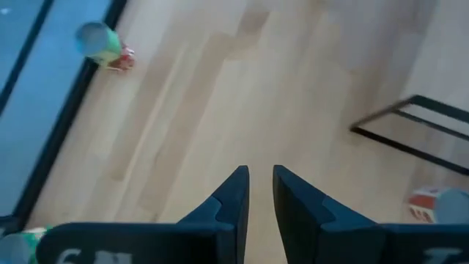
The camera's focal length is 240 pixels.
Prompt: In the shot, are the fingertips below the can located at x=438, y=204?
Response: No.

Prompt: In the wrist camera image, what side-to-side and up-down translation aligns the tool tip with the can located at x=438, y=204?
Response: It needs 27.7 centimeters right and 15.1 centimeters down.

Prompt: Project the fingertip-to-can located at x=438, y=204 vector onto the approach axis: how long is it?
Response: 18.4 centimeters in the pointing direction.

